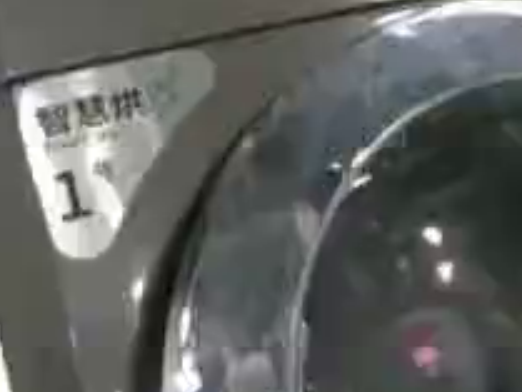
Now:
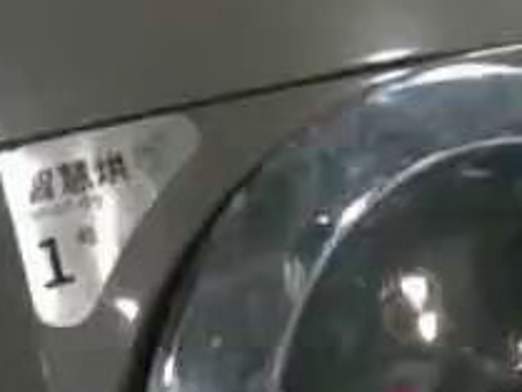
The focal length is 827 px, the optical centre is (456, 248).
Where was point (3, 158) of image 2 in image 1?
[19, 92]
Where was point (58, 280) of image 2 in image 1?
[76, 213]
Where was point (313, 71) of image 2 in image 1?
[327, 7]
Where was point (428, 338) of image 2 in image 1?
[444, 285]
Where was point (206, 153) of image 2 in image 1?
[220, 89]
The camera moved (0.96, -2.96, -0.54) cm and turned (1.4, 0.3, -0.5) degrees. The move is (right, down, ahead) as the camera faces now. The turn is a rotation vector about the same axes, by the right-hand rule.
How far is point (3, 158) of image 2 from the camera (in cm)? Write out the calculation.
In image 1: (19, 92)
Lens distortion: small
With the camera's turn undone = (19, 92) rotated by (-1.4, -0.3, 0.5) degrees = (17, 109)
Shift in y = 109 − 158 = -49 px
Pixels from centre = 109 − 248 = -139 px
Depth = (focal length × move down − pixels from centre × move ahead) / shift = (827 × (-2.96) − (-139) × (-0.54)) / (-49) = (-2447.92 − 75.06) / (-49) = -2522.98 / (-49) = 51.5 cm
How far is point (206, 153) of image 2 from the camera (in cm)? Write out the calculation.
In image 1: (220, 89)
Lens distortion: small
With the camera's turn undone = (220, 89) rotated by (-1.4, -0.3, 0.5) degrees = (218, 108)
Shift in y = 108 − 153 = -45 px
Pixels from centre = 108 − 248 = -140 px
Depth = (focal length × move down − pixels from centre × move ahead) / shift = (827 × (-2.96) − (-140) × (-0.54)) / (-45) = (-2447.92 − 75.6) / (-45) = -2523.52 / (-45) = 56.1 cm
